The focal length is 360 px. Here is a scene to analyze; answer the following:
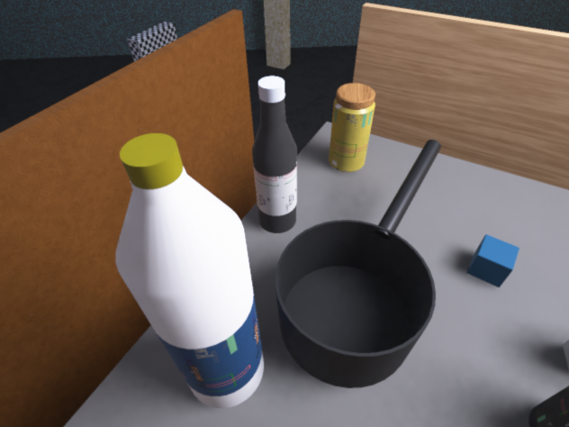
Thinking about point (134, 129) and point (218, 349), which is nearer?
point (218, 349)

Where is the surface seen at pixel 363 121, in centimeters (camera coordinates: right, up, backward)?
(12.5, 14.7, -57.5)

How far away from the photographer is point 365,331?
0.44 meters

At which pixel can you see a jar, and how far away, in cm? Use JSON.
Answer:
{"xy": [351, 126], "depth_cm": 58.0}

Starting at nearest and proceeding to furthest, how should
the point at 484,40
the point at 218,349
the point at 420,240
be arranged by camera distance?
the point at 218,349 < the point at 420,240 < the point at 484,40

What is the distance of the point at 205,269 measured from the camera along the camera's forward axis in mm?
223

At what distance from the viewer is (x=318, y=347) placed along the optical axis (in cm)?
34.5

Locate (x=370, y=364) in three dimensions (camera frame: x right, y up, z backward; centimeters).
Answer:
(8.3, -14.5, -34.8)

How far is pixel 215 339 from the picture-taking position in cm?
27.5

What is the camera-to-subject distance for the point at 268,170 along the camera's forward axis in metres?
0.47

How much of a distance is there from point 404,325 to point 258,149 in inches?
11.23

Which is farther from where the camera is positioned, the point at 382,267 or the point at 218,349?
the point at 382,267

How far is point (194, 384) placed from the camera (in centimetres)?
34.5

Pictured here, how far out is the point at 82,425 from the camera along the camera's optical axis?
1.252 feet

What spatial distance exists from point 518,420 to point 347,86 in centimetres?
49.2

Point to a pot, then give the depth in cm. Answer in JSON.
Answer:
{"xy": [356, 293], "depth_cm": 48.0}

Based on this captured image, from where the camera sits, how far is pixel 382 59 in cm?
80.4

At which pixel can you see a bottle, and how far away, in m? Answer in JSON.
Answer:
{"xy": [190, 273], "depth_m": 0.219}

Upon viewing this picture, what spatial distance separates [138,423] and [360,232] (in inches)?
12.92

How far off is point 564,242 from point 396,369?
34.4cm
